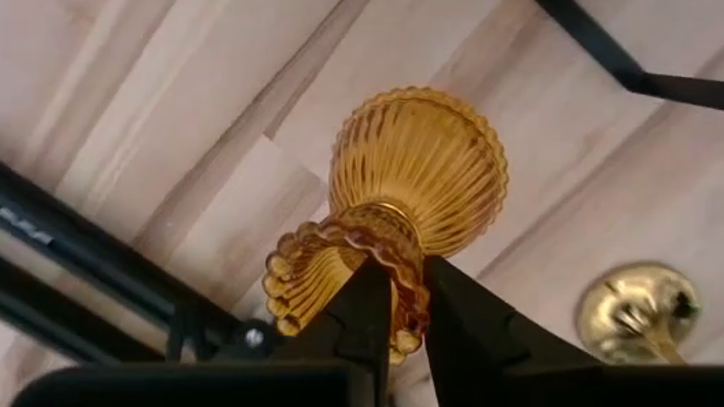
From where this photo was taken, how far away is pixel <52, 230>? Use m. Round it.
0.23 meters

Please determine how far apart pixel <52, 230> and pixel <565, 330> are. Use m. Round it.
0.29 meters

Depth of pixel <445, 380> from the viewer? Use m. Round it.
0.08 meters

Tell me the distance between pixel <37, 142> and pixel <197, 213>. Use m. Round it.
0.09 meters

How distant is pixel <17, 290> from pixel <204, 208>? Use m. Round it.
0.12 meters

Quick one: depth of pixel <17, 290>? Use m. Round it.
0.25 meters

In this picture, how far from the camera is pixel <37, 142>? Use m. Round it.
0.23 meters

